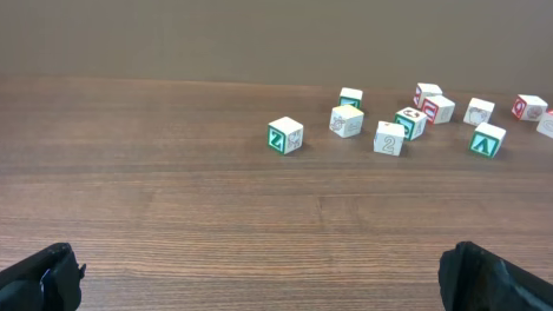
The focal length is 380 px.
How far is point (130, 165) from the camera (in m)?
0.414
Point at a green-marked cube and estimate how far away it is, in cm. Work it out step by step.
Pixel: (489, 134)
Edges: (482, 153), (492, 126)
Size in pixels = √((492 - 482)² + (153 - 126)²) = 29 px
Real size ≈ 3.6 cm
Depth = focal length · real size / size in pixels = 380 · 3.6 / 29 = 47.2 cm
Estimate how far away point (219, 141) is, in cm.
46.5
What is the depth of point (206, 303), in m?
0.274
